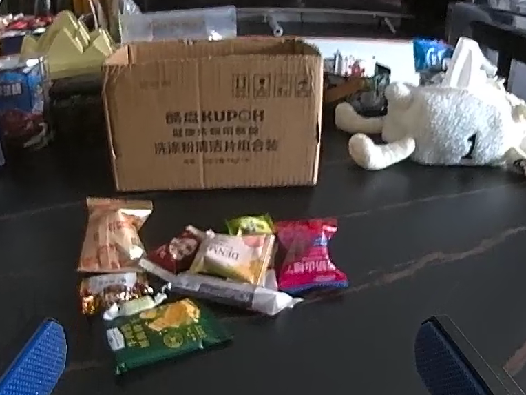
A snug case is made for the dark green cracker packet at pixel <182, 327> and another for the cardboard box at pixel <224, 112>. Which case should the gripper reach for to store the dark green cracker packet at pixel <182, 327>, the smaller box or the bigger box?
the smaller box

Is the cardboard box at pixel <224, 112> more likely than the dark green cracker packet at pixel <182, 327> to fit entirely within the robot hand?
no

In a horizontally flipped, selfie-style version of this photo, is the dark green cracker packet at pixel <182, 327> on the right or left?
right

